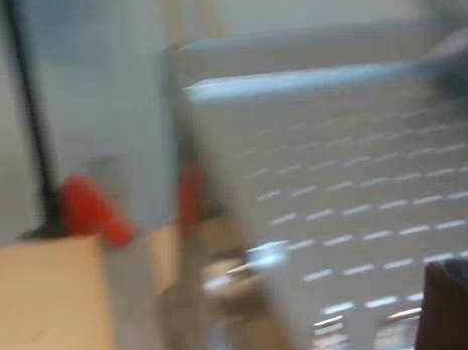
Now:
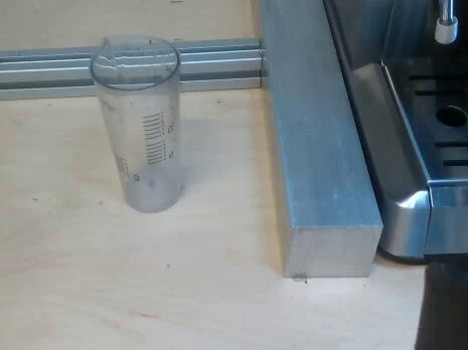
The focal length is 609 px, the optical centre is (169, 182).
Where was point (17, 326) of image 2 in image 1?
out of view
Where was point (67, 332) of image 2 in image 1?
out of view
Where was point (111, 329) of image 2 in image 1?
out of view
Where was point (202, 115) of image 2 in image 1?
out of view
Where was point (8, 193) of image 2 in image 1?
out of view
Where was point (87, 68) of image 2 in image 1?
out of view
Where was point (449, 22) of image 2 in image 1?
out of view
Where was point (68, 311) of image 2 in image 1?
out of view
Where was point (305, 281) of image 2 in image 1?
out of view
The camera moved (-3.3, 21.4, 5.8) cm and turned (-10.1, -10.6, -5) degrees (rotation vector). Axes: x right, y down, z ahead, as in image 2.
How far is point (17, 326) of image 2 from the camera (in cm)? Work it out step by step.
In image 1: out of view, so can't triangulate
Depth ≈ 36.4 cm
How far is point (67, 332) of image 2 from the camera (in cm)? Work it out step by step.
In image 1: out of view, so can't triangulate
Depth ≈ 35.9 cm
